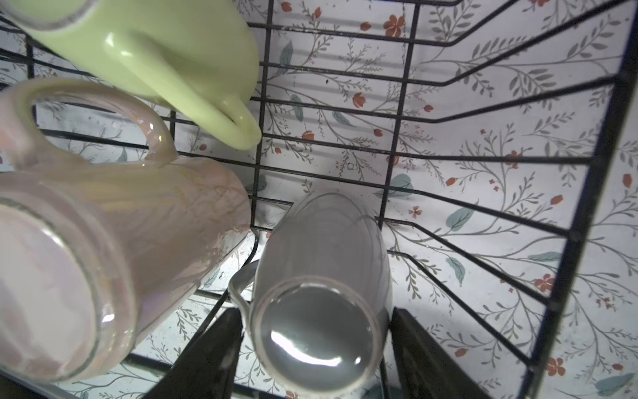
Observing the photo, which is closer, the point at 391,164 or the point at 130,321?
the point at 130,321

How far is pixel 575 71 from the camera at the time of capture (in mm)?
172

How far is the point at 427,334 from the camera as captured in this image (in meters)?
0.076

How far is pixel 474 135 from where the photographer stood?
0.611ft

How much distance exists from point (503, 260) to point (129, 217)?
0.267 metres

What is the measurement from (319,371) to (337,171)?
0.148 metres

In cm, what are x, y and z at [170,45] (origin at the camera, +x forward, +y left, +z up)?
(9.9, 6.6, 6.2)

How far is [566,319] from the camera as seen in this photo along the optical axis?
0.641 feet

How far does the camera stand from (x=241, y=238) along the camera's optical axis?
0.611 feet

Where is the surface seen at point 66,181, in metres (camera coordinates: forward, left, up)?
(0.085, 0.096, 0.004)

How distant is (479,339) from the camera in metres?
0.207

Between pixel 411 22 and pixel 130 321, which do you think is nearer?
pixel 130 321

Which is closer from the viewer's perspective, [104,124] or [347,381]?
[347,381]

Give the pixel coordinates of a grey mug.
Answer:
(324, 248)

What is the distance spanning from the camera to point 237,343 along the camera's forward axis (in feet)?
0.301

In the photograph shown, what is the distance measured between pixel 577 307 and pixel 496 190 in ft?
0.394

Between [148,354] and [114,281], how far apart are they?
0.258m

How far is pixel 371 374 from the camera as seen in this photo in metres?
0.082
